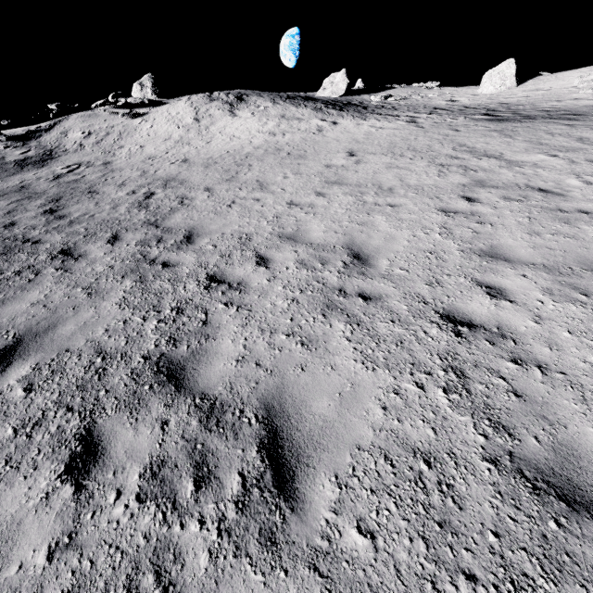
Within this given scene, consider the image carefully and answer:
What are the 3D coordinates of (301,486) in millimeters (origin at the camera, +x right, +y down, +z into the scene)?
(46, 1710, 2662)

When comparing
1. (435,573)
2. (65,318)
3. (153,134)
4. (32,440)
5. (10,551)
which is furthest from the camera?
(153,134)

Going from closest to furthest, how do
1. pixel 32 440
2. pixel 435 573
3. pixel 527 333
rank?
pixel 435 573 → pixel 32 440 → pixel 527 333

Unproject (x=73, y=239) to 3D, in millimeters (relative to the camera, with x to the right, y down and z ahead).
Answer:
(-5663, -1448, 7535)

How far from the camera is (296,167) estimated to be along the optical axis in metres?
12.0

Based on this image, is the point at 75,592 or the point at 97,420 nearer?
the point at 75,592

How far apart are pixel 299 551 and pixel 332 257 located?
4721 mm

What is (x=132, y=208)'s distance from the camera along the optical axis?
9.44 meters

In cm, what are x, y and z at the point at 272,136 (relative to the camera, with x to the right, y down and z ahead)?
(-139, -941, 1745)

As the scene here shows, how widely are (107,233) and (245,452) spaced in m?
7.35

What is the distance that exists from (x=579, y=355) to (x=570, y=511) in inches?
80.4

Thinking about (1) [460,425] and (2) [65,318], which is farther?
(2) [65,318]

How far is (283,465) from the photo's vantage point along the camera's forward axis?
2818 millimetres

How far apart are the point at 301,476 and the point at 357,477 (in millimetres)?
506

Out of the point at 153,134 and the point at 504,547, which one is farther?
the point at 153,134

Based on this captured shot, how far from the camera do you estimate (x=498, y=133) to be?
13.1 m

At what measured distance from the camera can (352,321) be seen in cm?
441

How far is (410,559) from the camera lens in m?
2.22

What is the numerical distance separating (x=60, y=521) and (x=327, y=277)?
14.8 ft

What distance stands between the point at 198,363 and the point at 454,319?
3665 mm

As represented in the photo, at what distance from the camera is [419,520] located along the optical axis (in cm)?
241

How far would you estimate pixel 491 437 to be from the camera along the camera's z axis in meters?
2.92

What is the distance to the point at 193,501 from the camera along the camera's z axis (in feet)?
8.59
